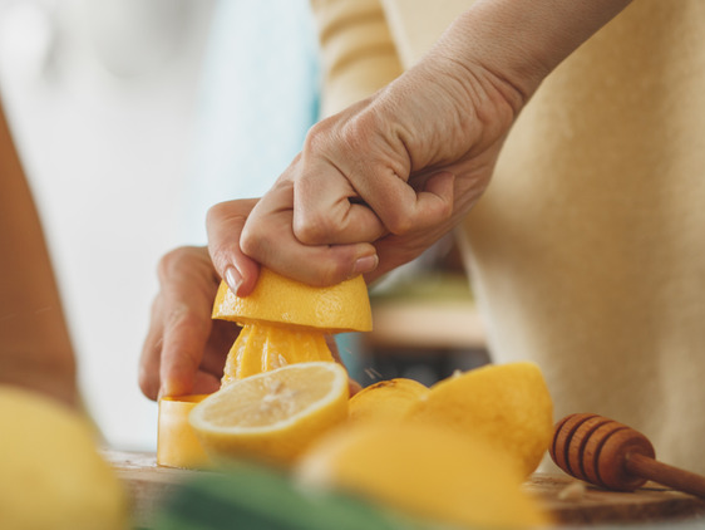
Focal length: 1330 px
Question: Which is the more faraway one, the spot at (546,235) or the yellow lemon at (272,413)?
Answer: spot at (546,235)

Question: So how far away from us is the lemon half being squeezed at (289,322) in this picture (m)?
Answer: 0.550

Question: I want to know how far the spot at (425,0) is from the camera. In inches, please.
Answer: 31.7

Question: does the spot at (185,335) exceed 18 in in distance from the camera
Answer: Yep

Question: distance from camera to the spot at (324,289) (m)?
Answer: 0.550

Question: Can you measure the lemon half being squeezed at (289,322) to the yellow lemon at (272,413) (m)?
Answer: 0.087

